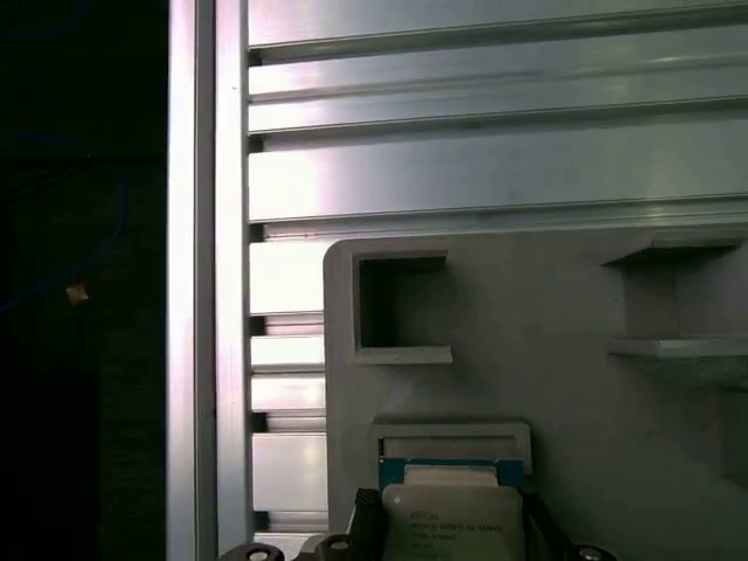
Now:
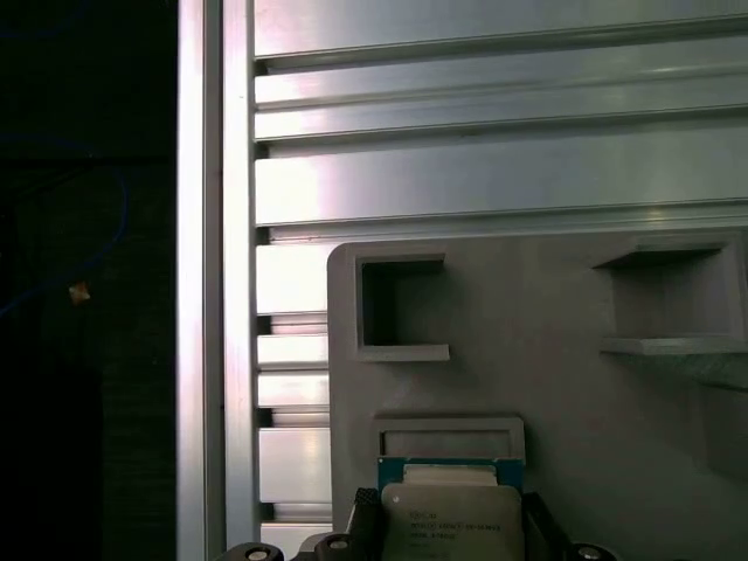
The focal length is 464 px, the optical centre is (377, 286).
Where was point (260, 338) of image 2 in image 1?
[253, 339]
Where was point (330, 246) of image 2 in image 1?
[326, 242]
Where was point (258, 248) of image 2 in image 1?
[252, 245]
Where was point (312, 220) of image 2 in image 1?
[309, 216]
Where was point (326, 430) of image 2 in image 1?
[323, 436]
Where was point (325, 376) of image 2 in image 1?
[322, 379]
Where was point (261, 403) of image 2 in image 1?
[254, 407]
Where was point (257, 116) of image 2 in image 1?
[251, 108]
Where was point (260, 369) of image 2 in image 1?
[253, 372]
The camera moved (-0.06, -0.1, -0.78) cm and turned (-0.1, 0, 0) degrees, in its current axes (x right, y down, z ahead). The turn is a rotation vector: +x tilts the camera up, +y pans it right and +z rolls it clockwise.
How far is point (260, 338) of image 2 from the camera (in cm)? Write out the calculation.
In image 1: (253, 339)
Lens distortion: small
Without the rotation = (253, 339) rotated by (0.1, 0, 0) degrees = (253, 338)
Disparity in x = 253 − 260 = -7 px, too small to triangulate
Depth by eye ≈ 19.4 cm
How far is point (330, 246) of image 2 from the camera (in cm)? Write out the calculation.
In image 1: (326, 242)
Lens distortion: small
Without the rotation = (326, 242) rotated by (0.1, 0, 0) degrees = (326, 241)
Disparity in y = 241 − 246 = -5 px, too small to triangulate
Depth by eye ≈ 19.6 cm
